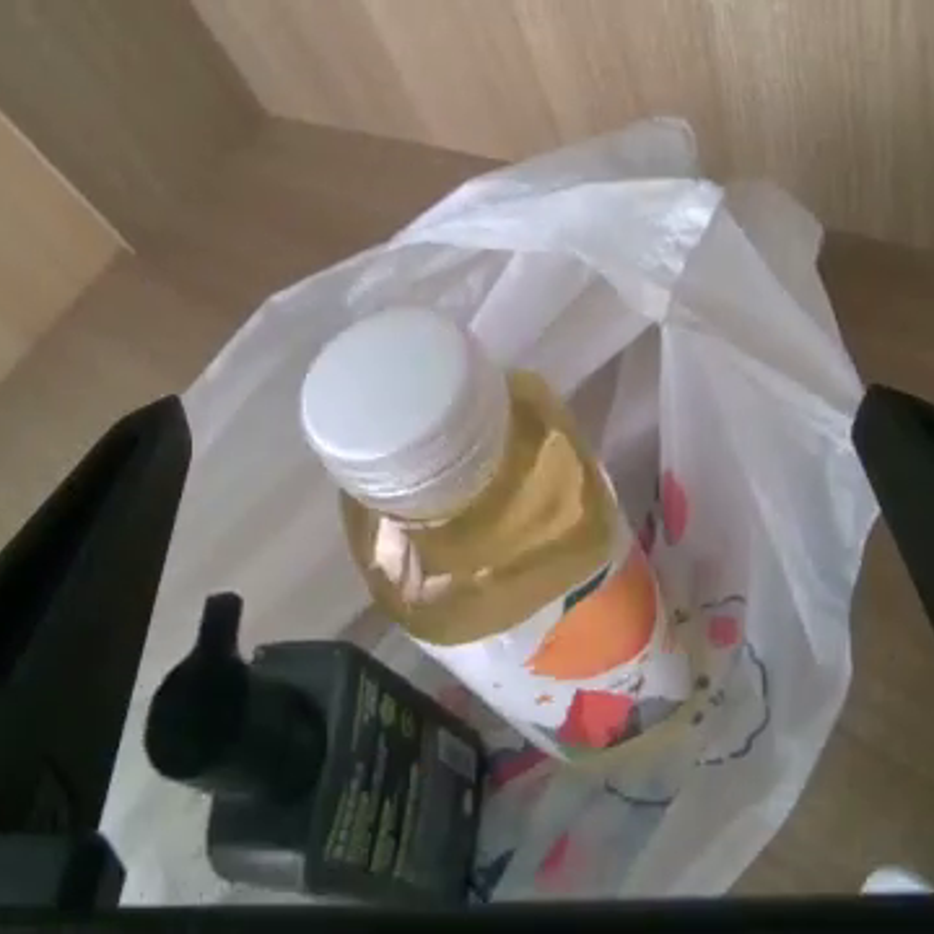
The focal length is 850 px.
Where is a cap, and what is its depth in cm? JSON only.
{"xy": [403, 390], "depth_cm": 16.3}
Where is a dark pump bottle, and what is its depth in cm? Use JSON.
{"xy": [338, 766], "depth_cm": 21.5}
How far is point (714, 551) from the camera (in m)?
0.28
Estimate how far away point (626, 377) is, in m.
0.34
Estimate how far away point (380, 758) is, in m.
0.23
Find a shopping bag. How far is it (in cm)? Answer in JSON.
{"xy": [696, 372], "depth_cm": 28.2}
